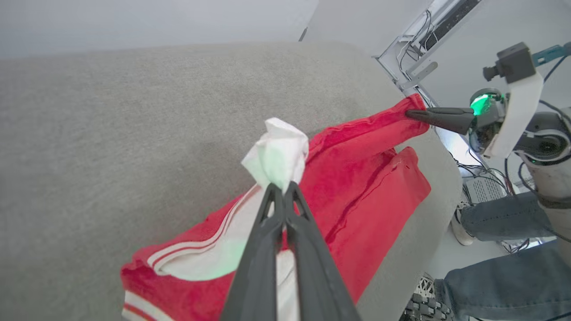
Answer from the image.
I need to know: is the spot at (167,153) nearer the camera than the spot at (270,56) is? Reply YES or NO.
YES.
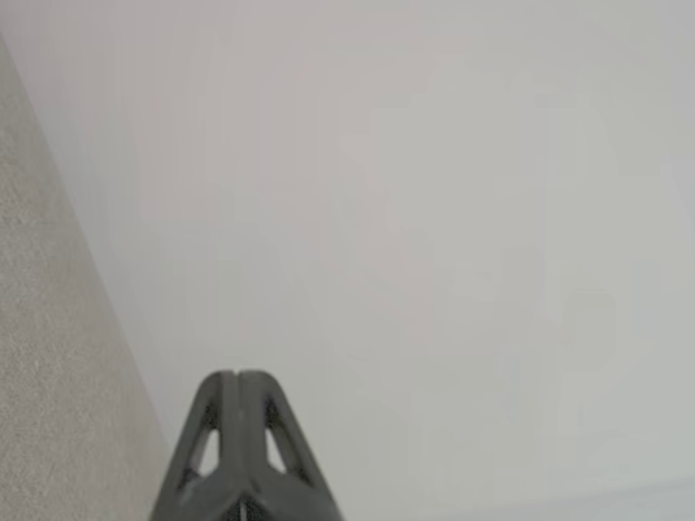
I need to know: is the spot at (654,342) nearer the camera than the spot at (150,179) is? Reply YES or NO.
NO.
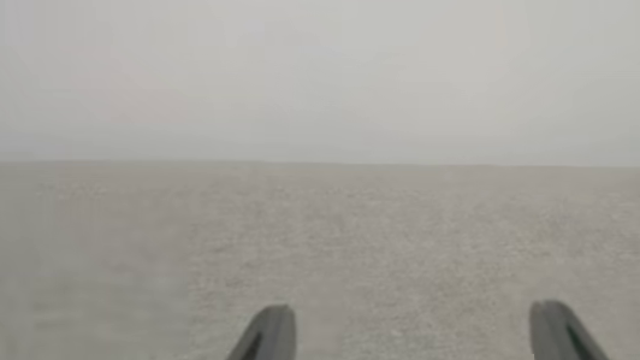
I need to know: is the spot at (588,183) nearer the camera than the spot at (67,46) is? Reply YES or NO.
YES.
